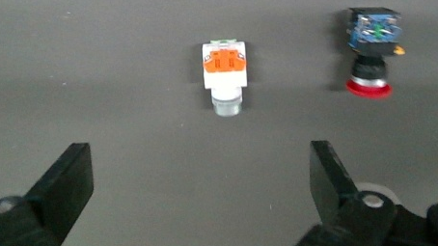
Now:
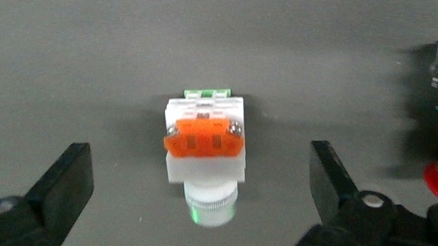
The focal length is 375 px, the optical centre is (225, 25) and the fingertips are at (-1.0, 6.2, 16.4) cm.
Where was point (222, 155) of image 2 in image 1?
[234, 70]
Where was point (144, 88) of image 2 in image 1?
[188, 41]
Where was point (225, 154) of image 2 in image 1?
[236, 70]
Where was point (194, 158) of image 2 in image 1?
[219, 73]
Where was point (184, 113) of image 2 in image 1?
[213, 49]
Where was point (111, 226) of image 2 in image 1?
[164, 129]
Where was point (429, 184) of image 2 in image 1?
[349, 89]
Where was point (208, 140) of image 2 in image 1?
[227, 62]
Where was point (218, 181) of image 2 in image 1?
[232, 87]
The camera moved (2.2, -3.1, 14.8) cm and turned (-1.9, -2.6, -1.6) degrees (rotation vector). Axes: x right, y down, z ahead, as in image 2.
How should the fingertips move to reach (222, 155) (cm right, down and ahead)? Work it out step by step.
Match in image 1: (234, 70)
Lens distortion: small
Without the rotation = (234, 70) rotated by (1.9, 2.6, 1.6) degrees = (250, 58)
Disparity in y = 58 - 155 = -97 px
Pixels from centre = 58 - 25 = 33 px
Depth = (focal length × move down - pixels from centre × move ahead) / disparity = (375 × (-3.1) - 33 × 14.8) / (-97) = (-1162.5 - 488.4) / (-97) = -1650.9 / (-97) = 17.0 cm
Right of the camera = (x - centre x) × depth / focal length = (222 - 225) × 17.0 / 375 = -0.1 cm
Down from the camera = (y - centre y) × depth / focal length = (155 - 25) × 17.0 / 375 = 5.9 cm
Offset = (right, down, depth) - fingertips = (-0.1, 5.9, 17.0) - (-1.0, 6.2, 16.4) = (0.9, -0.3, 0.6) cm
Would closing now pinch that exact spot? maybe
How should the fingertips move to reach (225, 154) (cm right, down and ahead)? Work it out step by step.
Match in image 1: (236, 70)
Lens distortion: small
Without the rotation = (236, 70) rotated by (1.9, 2.6, 1.6) degrees = (252, 58)
Disparity in y = 58 - 154 = -96 px
Pixels from centre = 58 - 25 = 33 px
Depth = (focal length × move down - pixels from centre × move ahead) / disparity = (375 × (-3.1) - 33 × 14.8) / (-96) = (-1162.5 - 488.4) / (-96) = -1650.9 / (-96) = 17.2 cm
Right of the camera = (x - centre x) × depth / focal length = (225 - 225) × 17.2 / 375 = 0.0 cm
Down from the camera = (y - centre y) × depth / focal length = (154 - 25) × 17.2 / 375 = 5.9 cm
Offset = (right, down, depth) - fingertips = (0.0, 5.9, 17.2) - (-1.0, 6.2, 16.4) = (1.0, -0.3, 0.8) cm
Would closing now pinch that exact spot? maybe
